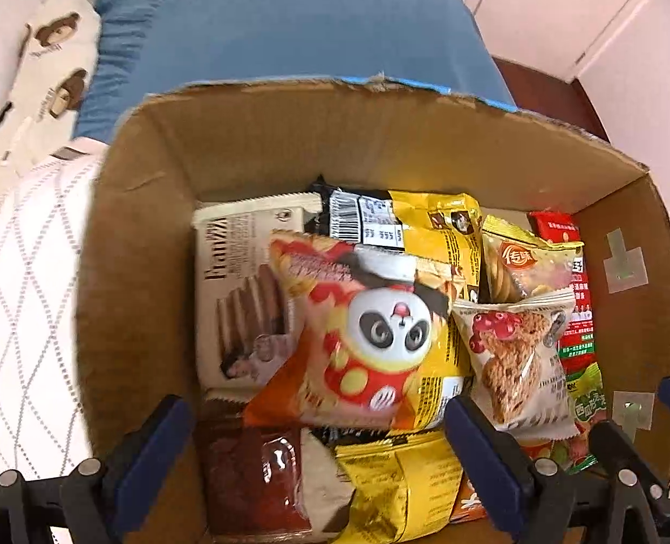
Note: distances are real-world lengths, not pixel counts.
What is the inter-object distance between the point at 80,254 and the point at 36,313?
0.173m

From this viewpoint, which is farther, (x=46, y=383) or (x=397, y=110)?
(x=46, y=383)

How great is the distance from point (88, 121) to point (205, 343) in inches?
32.49

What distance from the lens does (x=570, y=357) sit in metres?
0.207

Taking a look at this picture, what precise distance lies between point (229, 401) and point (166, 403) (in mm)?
87

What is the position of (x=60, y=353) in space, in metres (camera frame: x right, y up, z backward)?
(-0.200, -0.055, -0.176)

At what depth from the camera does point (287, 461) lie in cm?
16.5

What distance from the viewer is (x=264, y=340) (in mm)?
156

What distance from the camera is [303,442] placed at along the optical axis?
0.174 m

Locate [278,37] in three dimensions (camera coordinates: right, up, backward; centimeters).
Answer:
(-13.3, 61.4, -69.6)

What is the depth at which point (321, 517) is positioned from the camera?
16.5 centimetres

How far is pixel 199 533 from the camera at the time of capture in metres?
0.132

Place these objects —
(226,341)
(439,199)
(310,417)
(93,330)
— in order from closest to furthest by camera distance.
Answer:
(93,330) → (310,417) → (226,341) → (439,199)

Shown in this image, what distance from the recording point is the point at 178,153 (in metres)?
0.141

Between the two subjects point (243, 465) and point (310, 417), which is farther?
point (243, 465)

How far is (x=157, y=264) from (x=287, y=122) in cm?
8.8

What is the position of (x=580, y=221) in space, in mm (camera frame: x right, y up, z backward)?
(218, 50, -232)

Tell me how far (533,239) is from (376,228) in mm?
102

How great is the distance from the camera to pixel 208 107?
0.117 meters

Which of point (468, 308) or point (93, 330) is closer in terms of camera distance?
point (93, 330)

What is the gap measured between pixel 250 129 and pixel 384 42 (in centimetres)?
81.7

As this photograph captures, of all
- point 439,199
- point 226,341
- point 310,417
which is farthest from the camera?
point 439,199

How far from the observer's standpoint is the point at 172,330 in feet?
0.491
